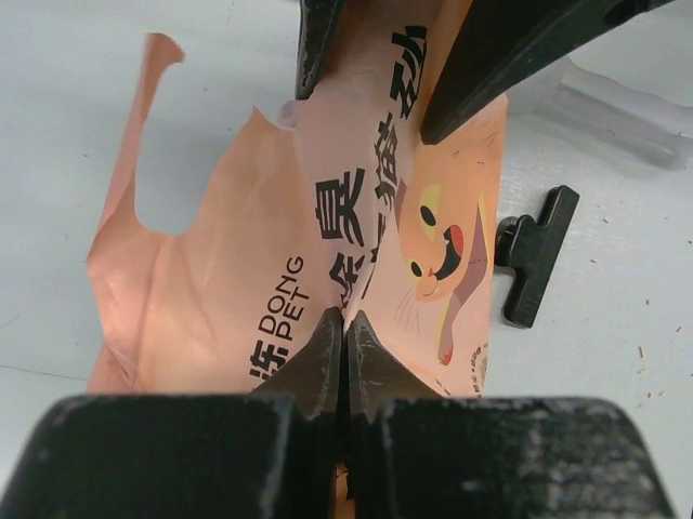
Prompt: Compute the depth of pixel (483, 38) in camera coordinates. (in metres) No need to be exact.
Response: 0.13 metres.

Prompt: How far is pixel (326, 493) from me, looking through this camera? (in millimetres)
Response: 67 millimetres.

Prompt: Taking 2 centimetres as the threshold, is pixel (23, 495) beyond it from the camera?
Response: Yes.

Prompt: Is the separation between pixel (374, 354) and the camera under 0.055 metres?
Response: No.

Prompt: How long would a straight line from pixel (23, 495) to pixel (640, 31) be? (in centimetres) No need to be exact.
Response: 41 centimetres.

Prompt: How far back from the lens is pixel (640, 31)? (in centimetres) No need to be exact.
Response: 31 centimetres.

